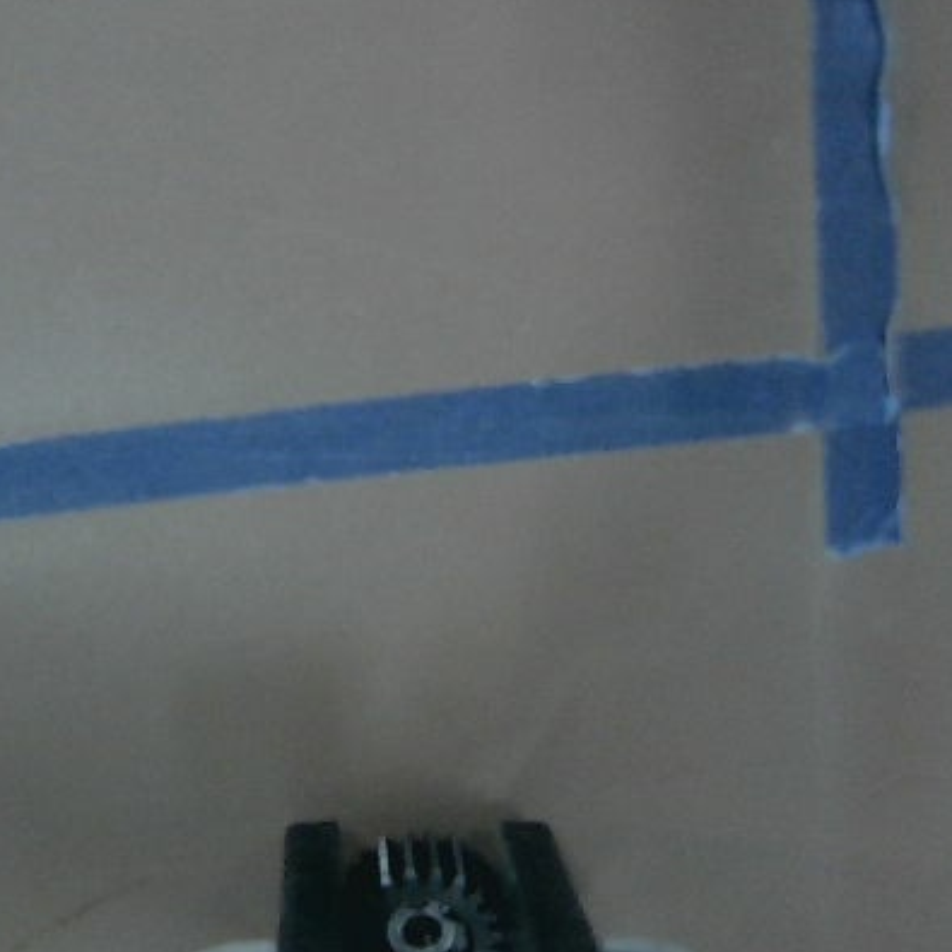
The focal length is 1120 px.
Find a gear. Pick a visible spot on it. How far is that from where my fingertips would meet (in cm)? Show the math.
Where the fingertips would meet: pixel (416, 894), depth ~ 16.0 cm
Gear: pixel (427, 921), depth ~ 14.1 cm
Forward = object depth - fingertip depth = 14.1 - 16.0 = -1.9 cm
Right of the fingertips ~ 0.0 cm
Down from the fingertips ~ -0.4 cm
Total distance = sqrt(forward**2 + right**2 + down**2) = sqrt((-1.9)**2 + 0.0**2 + (-0.4)**2) = 1.9 cm
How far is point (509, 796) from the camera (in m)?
0.154
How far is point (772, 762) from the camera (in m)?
0.152
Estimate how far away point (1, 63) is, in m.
0.136
